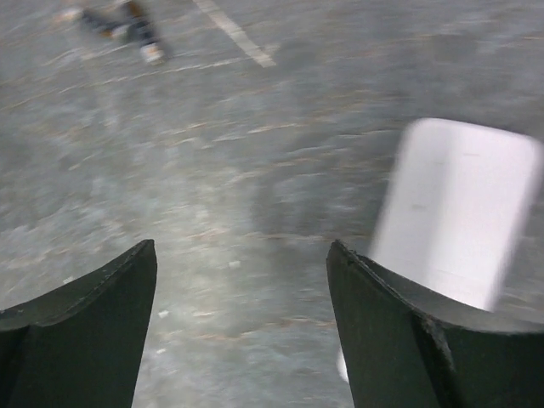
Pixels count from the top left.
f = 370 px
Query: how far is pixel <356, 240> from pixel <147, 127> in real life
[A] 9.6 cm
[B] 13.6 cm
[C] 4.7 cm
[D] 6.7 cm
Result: B
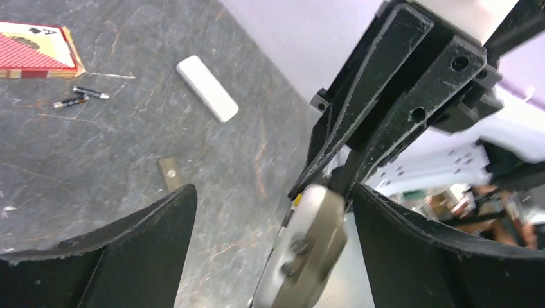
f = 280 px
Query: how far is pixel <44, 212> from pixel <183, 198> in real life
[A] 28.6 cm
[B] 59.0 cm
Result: A
